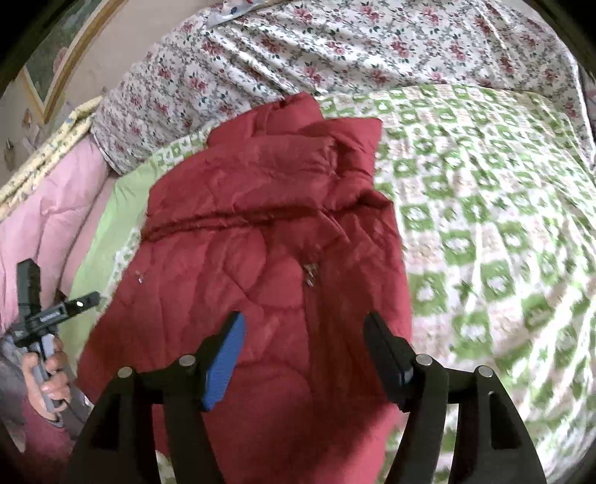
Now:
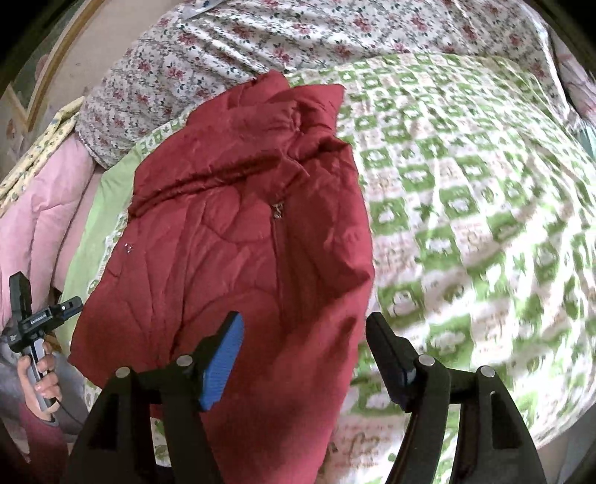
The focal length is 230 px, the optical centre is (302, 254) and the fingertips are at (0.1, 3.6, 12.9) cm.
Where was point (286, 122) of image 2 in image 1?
[322, 164]
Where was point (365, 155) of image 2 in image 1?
[405, 212]
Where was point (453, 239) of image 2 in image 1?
[488, 325]
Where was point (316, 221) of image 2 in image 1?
[355, 299]
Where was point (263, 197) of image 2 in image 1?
[294, 254]
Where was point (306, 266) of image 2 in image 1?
[343, 352]
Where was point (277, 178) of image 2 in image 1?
[312, 237]
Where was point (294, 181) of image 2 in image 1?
[332, 245]
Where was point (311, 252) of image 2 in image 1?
[348, 336]
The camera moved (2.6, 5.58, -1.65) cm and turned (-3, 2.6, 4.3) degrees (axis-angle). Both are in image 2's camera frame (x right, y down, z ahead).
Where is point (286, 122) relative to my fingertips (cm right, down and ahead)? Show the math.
Match in image 1: (322, 164)
Lens distortion: too large to triangulate
Depth by eye: about 27.9 cm
Right of the camera: about -2.2 cm
Down from the camera: about -18.3 cm
Offset = (right, down, depth) - fingertips = (-2.2, -18.3, 27.9) - (0.1, 3.6, 12.9) = (-2.3, -21.9, 15.0) cm
Is that point where the fingertips would close? no
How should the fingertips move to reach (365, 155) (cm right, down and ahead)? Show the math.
Match in image 1: (405, 212)
Lens distortion: too large to triangulate
Depth by eye: about 27.1 cm
Right of the camera: about 8.2 cm
Down from the camera: about -12.9 cm
Offset = (right, down, depth) - fingertips = (8.2, -12.9, 27.1) - (0.1, 3.6, 12.9) = (8.1, -16.5, 14.2) cm
Is that point where the fingertips would close? no
